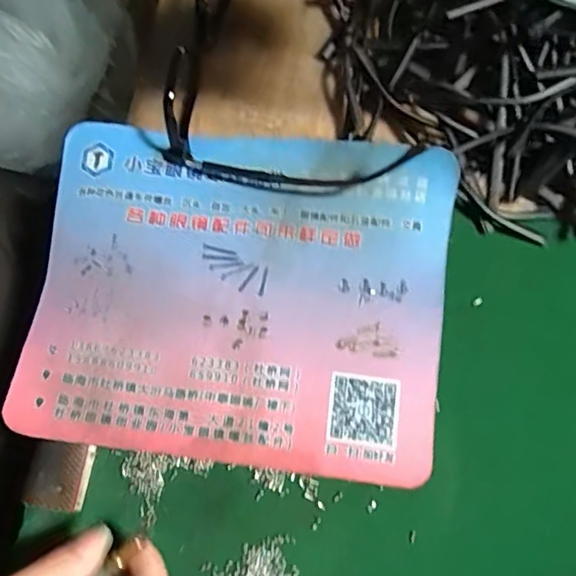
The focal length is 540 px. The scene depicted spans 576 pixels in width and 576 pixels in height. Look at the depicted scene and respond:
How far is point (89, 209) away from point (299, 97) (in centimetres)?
15.2

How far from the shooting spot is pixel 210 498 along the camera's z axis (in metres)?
0.284

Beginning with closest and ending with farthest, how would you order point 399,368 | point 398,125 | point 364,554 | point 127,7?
point 364,554 → point 399,368 → point 398,125 → point 127,7

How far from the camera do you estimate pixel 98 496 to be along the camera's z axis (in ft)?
0.918

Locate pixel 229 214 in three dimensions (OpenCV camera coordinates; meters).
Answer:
(-0.036, -0.044, 0.332)

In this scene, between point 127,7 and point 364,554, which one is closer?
point 364,554

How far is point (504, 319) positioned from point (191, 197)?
0.649ft

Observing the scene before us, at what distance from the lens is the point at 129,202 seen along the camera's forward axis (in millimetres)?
329

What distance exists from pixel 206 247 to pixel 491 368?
180mm

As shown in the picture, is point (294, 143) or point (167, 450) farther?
point (294, 143)

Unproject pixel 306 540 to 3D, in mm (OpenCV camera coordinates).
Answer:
(10, 138, 280)

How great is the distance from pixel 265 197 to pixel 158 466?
0.171 m

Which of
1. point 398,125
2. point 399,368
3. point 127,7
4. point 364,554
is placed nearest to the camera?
point 364,554

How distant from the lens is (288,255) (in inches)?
12.84

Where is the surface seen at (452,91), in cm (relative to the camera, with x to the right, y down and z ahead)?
(9.5, -11.4, 34.3)

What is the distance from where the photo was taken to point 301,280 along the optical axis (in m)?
0.323

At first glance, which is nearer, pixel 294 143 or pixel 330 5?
pixel 294 143

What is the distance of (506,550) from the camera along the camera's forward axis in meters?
0.287

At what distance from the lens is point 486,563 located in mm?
284

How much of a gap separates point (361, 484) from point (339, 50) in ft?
0.883

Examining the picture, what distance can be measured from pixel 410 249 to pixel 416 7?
15.4 cm

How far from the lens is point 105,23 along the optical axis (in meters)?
0.888

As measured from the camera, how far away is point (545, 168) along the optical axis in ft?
1.096
